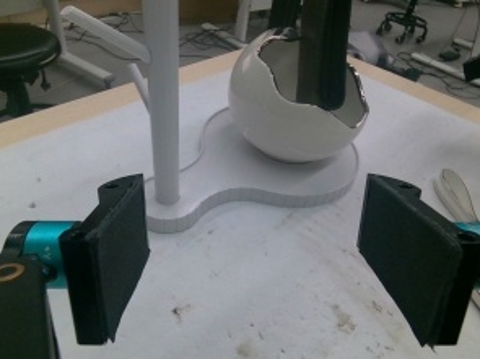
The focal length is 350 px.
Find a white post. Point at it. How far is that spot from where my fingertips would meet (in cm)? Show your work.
Where the fingertips would meet: pixel (253, 218), depth ≈ 11.4 cm
White post: pixel (158, 75), depth ≈ 21.9 cm
Ahead = object depth - fingertip depth = 21.9 - 11.4 = 10.5 cm
Right of the fingertips ≈ -5.0 cm
Down from the fingertips ≈ -8.2 cm
Straight-line distance = sqrt(ahead^2 + right^2 + down^2) = sqrt(10.5^2 + (-5.0)^2 + (-8.2)^2) = 14.2 cm
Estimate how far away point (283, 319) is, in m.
0.24
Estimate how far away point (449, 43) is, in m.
2.83
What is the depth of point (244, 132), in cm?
33.2
